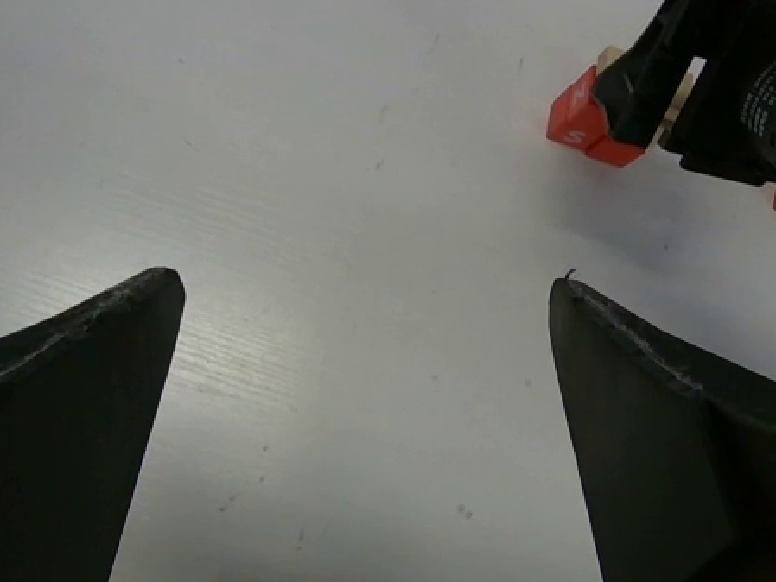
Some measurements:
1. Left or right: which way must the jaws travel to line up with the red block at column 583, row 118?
Right.
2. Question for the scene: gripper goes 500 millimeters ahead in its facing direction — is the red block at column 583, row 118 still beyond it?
No.
